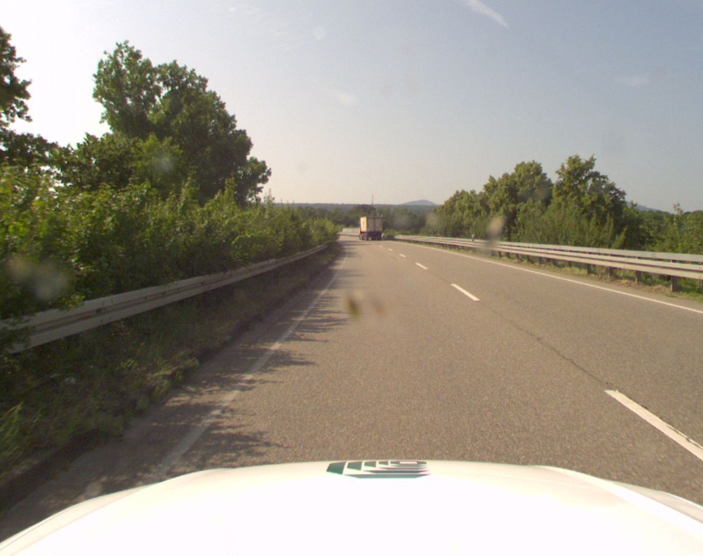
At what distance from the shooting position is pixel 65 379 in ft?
19.3

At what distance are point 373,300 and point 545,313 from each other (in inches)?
165

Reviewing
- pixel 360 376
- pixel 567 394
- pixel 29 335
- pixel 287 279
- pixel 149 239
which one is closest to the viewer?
pixel 29 335

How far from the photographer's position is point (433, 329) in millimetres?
9506

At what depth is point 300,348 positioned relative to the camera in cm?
832

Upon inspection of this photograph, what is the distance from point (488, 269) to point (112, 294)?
18.2 metres

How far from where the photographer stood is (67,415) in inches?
185

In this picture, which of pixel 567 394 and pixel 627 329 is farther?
pixel 627 329

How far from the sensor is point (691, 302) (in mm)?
11875

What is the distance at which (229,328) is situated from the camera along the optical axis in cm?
918

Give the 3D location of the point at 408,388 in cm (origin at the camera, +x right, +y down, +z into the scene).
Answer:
(57, 105, 607)

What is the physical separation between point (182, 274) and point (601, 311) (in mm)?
7299

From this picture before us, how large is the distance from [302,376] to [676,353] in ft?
14.6

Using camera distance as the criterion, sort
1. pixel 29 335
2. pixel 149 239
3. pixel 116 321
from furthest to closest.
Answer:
pixel 149 239
pixel 116 321
pixel 29 335

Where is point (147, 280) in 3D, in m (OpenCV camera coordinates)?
(-2.74, 0.01, 8.38)

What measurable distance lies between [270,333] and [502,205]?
176 feet

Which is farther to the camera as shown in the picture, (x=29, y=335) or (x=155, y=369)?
(x=155, y=369)

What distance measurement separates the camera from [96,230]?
24.6ft

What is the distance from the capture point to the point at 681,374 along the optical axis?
6.23m

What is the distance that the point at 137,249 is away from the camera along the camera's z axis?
8.70 metres

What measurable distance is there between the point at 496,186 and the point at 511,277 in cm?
5903

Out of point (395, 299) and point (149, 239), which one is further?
point (395, 299)

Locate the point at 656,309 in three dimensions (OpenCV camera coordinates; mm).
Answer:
(5575, 555, 11052)
